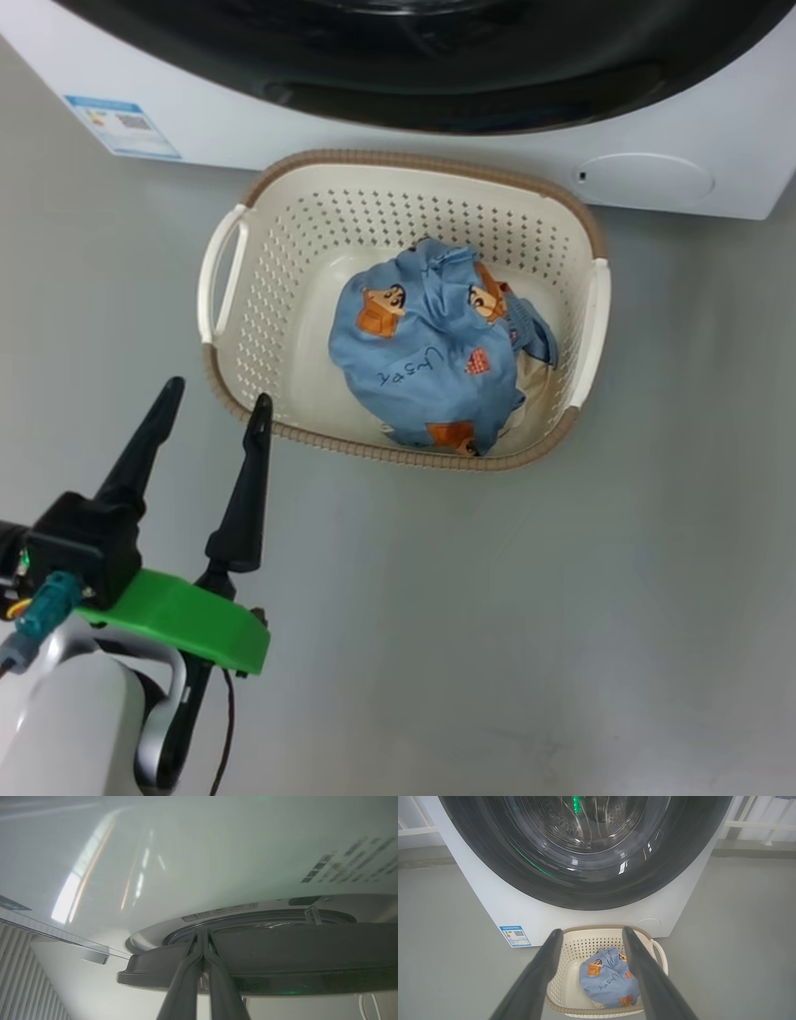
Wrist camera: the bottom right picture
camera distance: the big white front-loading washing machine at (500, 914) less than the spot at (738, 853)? yes
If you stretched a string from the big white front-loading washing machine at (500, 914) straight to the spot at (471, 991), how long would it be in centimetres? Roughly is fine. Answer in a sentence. Going straight from the big white front-loading washing machine at (500, 914) to the spot at (471, 991) covers 26cm.
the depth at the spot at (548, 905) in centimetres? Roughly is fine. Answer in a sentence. The z-distance from the camera to the spot at (548, 905) is 42cm.
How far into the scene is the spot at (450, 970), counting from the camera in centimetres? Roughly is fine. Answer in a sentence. Seen from the camera, the spot at (450, 970) lies at a depth of 50cm.
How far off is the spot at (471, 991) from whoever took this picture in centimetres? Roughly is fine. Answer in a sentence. From the viewpoint of this photo, the spot at (471, 991) is 45cm away.
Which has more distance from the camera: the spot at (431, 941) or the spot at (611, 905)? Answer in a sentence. In terms of distance to the camera, between the spot at (611, 905) and the spot at (431, 941) the larger belongs to the spot at (431, 941).
